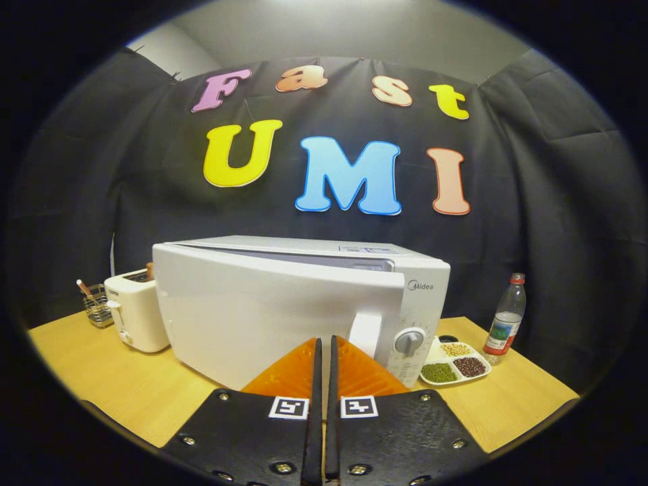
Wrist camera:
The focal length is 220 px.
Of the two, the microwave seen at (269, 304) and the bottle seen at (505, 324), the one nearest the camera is the microwave.
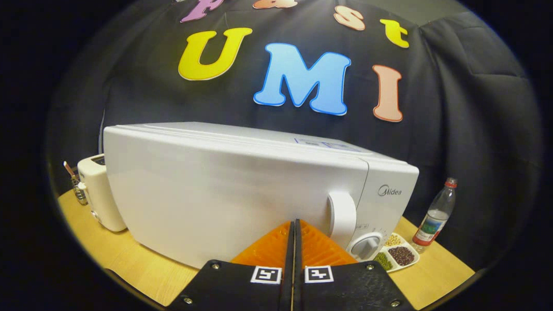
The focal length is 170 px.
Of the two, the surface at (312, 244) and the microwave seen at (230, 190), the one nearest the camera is the surface at (312, 244).
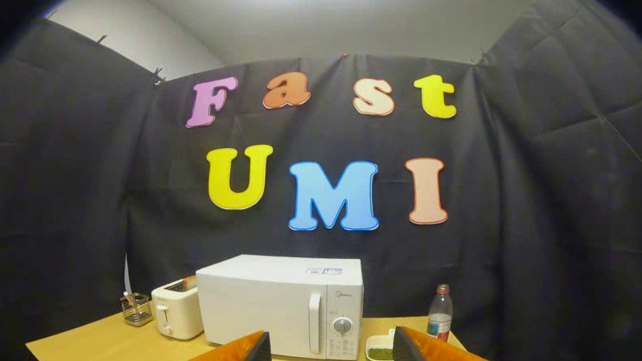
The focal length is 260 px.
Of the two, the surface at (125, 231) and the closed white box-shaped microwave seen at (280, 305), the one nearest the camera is the closed white box-shaped microwave seen at (280, 305).
